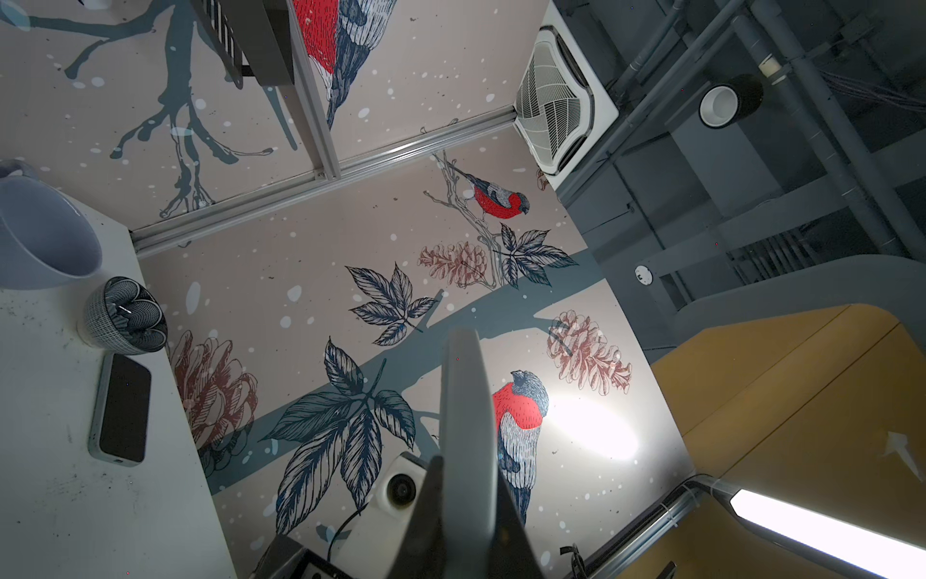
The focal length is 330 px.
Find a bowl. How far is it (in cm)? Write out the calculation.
Location: (136, 326)
Opposite edges: (116, 352), (137, 282)
Apparent size = sqrt((137 - 116)^2 + (352 - 282)^2) = 73 px
Physical size ≈ 11.3 cm
Depth = focal length * physical size / apparent size = 330 * 11.3 / 73 = 51.1 cm
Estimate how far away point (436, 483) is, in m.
0.078
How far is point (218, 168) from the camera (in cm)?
65.0
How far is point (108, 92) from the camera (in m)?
0.455
